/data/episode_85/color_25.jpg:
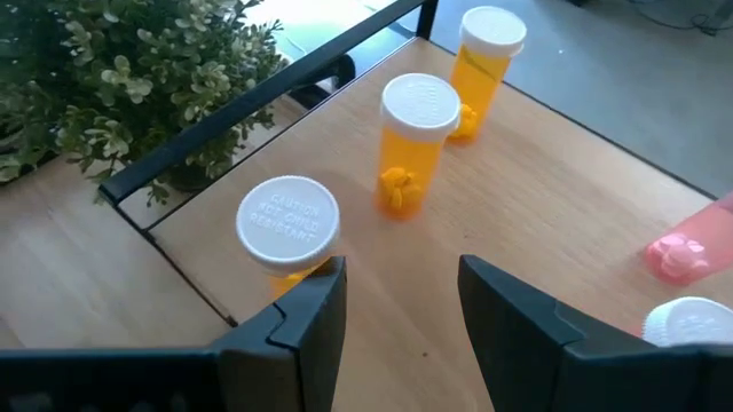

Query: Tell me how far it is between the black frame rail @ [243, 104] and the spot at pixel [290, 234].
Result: 3.3 inches
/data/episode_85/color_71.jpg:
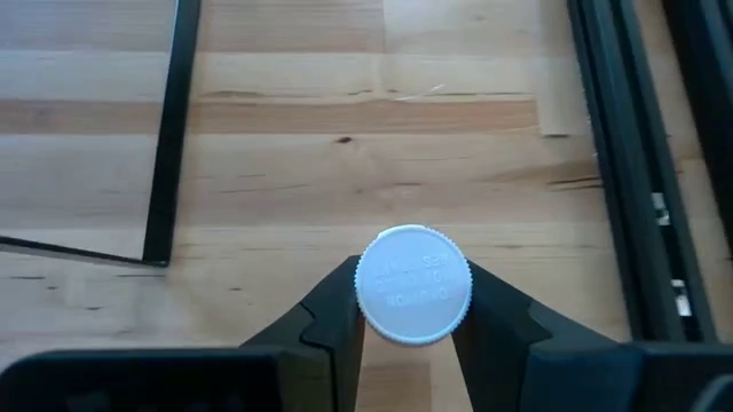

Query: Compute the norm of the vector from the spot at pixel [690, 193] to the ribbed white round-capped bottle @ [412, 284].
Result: 7.1 inches
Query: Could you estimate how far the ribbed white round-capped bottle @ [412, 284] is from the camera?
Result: 3.2 inches
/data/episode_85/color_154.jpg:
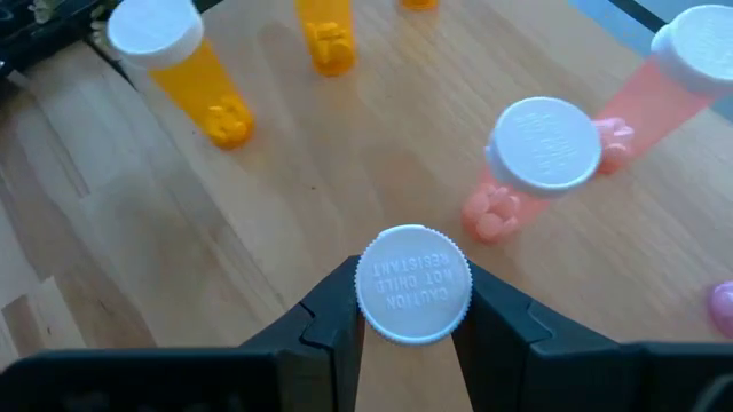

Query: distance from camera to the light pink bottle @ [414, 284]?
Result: 3.2 inches
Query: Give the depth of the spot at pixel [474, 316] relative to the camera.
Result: 3.1 inches
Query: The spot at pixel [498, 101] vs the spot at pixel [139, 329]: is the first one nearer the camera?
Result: yep
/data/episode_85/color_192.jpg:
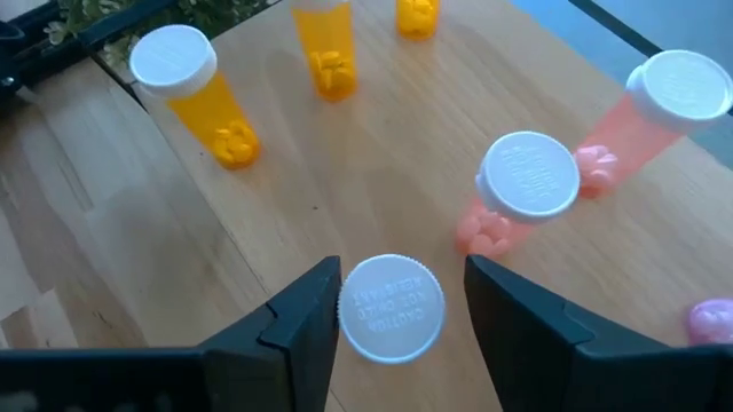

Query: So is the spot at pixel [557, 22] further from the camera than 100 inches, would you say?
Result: nope
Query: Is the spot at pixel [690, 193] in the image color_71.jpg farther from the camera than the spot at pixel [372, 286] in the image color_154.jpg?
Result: yep
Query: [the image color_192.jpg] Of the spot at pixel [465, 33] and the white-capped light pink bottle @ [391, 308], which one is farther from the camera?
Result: the spot at pixel [465, 33]
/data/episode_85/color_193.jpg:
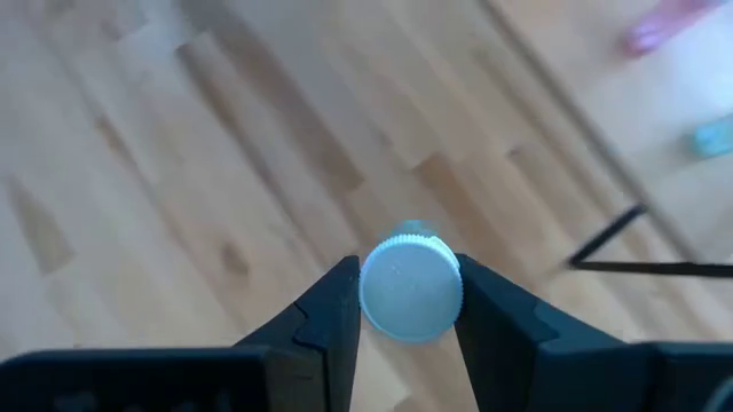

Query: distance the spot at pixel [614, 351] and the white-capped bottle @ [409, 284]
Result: 2.2 inches
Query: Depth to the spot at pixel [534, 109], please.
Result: 15.8 inches
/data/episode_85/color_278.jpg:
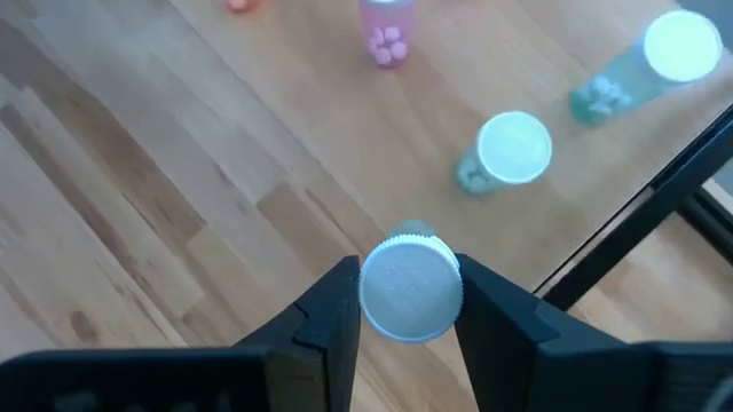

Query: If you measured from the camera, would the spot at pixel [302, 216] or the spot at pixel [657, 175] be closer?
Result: the spot at pixel [657, 175]
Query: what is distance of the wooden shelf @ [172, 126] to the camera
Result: 14.1 inches
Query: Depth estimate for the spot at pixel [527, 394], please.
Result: 2.5 inches
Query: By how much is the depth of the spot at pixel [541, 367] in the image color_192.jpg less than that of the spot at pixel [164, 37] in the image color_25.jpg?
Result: 4.8 inches
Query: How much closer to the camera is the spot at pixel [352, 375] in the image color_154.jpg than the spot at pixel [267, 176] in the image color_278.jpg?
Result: 10.7 inches
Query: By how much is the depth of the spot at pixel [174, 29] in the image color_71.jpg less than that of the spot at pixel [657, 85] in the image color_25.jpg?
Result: 64.9 inches
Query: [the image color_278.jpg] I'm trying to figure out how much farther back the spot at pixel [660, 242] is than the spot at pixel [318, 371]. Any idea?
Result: 10.9 inches
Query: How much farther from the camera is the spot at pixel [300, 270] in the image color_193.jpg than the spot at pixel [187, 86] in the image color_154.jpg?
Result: 9.2 inches
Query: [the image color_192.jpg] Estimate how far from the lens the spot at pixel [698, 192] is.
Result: 6.4 inches
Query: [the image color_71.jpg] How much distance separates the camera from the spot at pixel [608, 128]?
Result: 7.0 inches
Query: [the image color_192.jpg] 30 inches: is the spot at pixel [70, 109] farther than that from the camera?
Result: nope
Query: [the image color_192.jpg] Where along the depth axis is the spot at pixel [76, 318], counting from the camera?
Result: 11.7 inches
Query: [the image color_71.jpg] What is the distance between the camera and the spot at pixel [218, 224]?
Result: 6.5 inches
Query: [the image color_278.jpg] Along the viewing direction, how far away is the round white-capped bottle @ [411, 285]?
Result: 3.7 inches
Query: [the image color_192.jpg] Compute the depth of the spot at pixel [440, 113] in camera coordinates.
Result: 7.1 inches
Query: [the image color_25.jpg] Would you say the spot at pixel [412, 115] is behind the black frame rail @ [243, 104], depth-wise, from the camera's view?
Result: nope
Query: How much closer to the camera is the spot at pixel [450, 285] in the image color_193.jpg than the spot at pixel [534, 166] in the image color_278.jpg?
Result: 1.5 inches
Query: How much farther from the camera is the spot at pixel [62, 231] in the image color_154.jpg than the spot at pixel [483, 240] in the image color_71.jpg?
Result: 5.6 inches
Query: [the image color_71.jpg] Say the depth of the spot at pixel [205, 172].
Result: 6.7 inches
